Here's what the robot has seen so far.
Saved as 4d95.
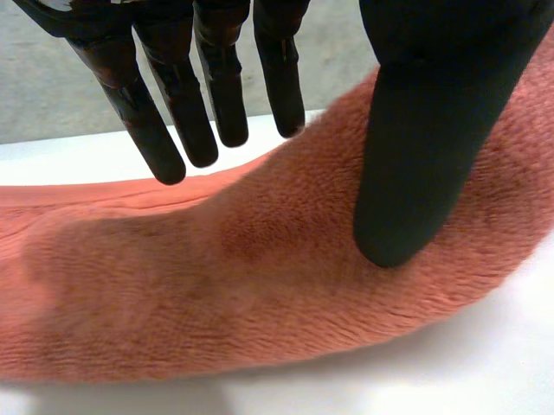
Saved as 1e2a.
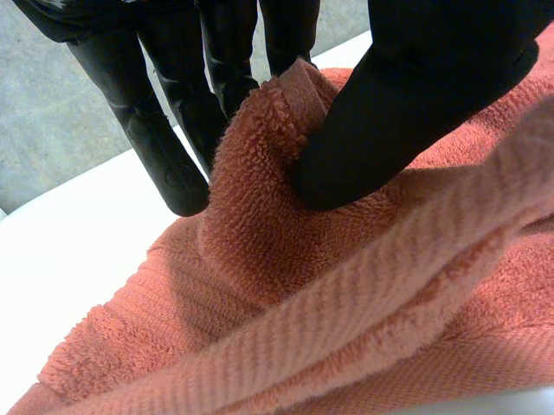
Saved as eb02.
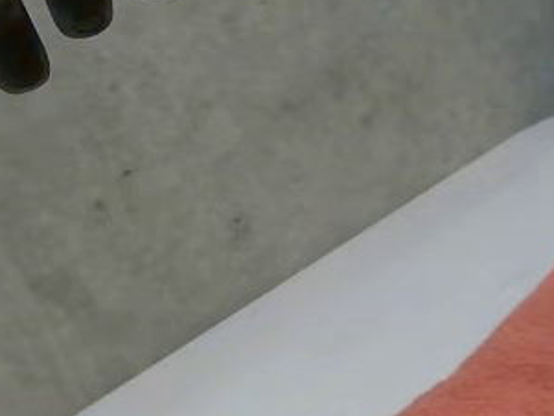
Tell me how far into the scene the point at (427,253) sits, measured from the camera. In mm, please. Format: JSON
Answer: {"estimate_mm": 627}
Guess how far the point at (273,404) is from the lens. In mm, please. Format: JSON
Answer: {"estimate_mm": 458}
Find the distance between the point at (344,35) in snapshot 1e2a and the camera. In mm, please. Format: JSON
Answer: {"estimate_mm": 656}
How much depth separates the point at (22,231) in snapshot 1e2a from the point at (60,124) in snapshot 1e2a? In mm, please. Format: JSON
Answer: {"estimate_mm": 111}
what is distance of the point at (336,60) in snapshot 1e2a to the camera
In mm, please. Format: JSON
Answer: {"estimate_mm": 587}
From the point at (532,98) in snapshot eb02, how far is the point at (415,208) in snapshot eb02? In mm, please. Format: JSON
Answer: {"estimate_mm": 285}
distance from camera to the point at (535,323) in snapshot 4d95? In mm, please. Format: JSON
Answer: {"estimate_mm": 235}
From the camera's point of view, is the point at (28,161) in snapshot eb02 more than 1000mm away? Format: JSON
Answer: {"estimate": false}
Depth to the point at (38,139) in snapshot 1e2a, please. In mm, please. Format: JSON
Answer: {"estimate_mm": 582}
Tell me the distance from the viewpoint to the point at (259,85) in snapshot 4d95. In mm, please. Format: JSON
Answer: {"estimate_mm": 711}
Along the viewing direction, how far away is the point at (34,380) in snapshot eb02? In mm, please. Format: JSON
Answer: {"estimate_mm": 616}
